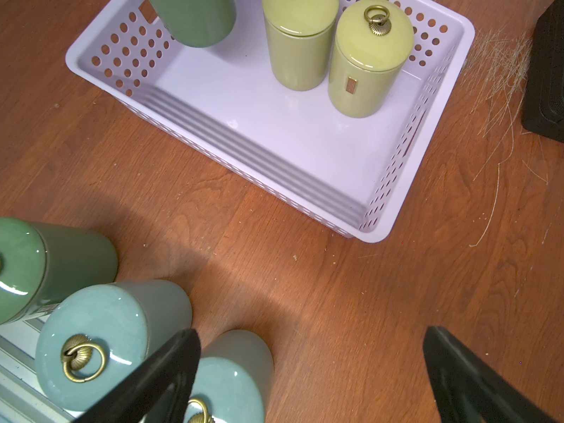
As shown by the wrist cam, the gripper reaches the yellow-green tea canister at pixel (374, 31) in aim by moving up.
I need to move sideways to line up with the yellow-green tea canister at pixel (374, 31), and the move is 2.2 in right.
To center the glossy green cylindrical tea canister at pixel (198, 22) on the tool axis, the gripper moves 4.5 in left and 5.3 in up.
